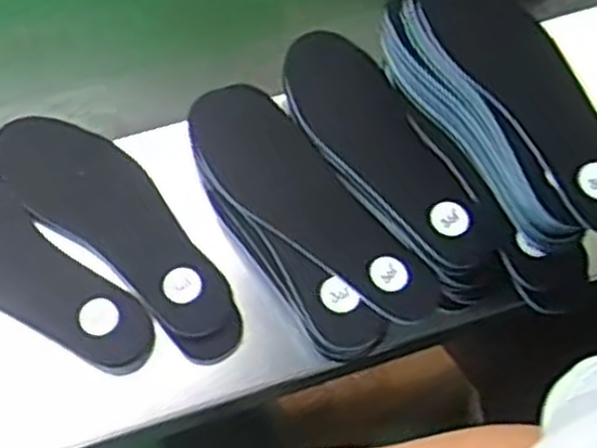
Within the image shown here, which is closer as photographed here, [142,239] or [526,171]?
[526,171]

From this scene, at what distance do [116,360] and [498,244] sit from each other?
29.6 centimetres

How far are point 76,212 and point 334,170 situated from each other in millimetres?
205

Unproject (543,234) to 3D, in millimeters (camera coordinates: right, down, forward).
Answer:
(172, 8, 625)

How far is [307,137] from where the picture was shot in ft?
2.224

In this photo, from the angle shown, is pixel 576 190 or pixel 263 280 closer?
pixel 576 190

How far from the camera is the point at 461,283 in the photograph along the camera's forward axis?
649 mm

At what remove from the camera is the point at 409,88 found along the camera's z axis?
0.685m

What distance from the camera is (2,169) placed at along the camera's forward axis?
26.83 inches

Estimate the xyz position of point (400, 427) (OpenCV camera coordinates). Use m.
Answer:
(0.126, 0.254, 1.092)

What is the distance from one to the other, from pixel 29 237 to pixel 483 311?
0.354m

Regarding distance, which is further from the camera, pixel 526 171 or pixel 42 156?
pixel 42 156

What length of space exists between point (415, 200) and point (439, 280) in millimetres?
62

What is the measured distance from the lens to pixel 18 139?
2.263ft

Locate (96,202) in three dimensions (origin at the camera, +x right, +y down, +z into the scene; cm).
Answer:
(-15.9, -1.7, 67.4)

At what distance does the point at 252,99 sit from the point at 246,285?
0.151 meters

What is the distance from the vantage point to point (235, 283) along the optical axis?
67.5cm

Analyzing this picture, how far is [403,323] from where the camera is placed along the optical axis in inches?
24.80

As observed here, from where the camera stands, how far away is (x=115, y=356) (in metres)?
0.640

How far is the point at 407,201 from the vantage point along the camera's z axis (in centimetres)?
64.7

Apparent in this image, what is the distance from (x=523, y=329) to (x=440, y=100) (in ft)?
0.623
